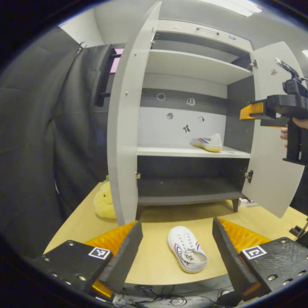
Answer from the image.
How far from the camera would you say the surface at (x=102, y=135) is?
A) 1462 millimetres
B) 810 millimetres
B
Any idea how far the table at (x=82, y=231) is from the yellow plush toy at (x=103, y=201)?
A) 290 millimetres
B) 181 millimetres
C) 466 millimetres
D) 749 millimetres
B
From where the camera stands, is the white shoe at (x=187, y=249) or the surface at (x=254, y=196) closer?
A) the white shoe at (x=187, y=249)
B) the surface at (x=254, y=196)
A
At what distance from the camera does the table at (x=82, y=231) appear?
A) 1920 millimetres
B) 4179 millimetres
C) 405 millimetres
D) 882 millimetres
C
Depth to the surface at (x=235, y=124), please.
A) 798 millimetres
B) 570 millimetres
B
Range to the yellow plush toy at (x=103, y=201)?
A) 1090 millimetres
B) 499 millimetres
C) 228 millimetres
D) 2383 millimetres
B
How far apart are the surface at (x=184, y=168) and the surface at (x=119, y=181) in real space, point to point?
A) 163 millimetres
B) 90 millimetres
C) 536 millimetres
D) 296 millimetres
C
